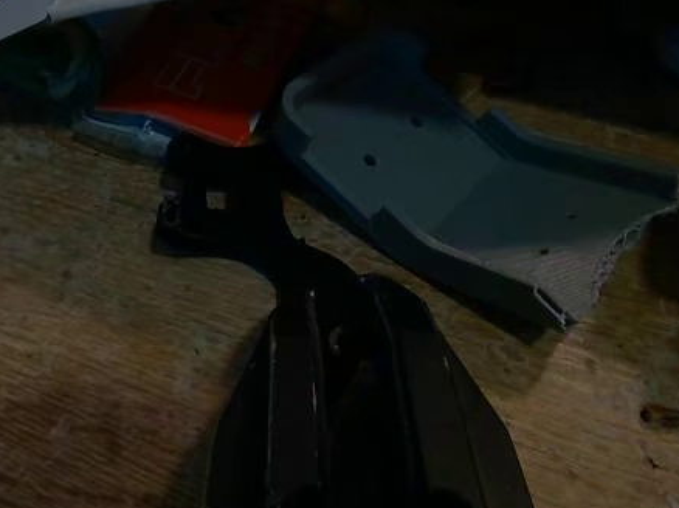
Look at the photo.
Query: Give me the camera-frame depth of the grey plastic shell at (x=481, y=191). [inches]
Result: ~5.7 in
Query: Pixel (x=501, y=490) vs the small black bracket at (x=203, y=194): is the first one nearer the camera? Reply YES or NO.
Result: YES
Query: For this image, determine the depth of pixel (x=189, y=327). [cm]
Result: ~12.4 cm
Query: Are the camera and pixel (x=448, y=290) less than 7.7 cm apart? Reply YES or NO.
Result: NO
